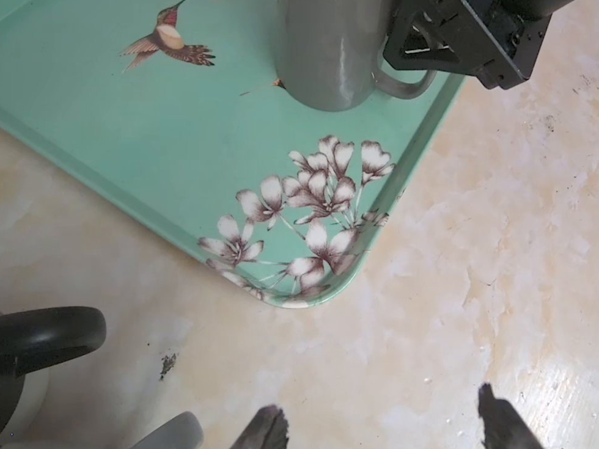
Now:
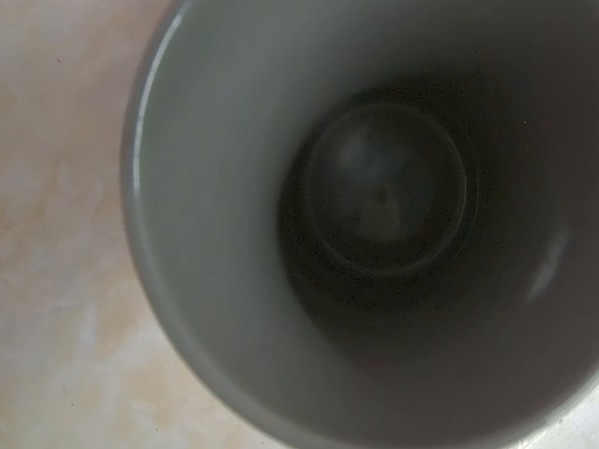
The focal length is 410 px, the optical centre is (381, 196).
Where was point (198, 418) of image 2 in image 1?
out of view
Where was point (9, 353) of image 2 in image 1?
out of view
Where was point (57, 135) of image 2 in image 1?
out of view
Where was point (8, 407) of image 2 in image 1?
out of view
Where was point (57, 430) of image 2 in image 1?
out of view
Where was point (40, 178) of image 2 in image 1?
out of view
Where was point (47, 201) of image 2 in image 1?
out of view
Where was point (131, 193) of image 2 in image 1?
moved
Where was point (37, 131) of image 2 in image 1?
out of view
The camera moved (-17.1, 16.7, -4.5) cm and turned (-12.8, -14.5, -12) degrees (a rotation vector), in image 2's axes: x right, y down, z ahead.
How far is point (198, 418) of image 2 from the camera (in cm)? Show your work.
In image 1: out of view, so can't triangulate
Depth by eye ≈ 25.9 cm
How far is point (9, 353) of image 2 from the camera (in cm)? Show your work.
In image 1: out of view, so can't triangulate
Depth by eye ≈ 26.1 cm
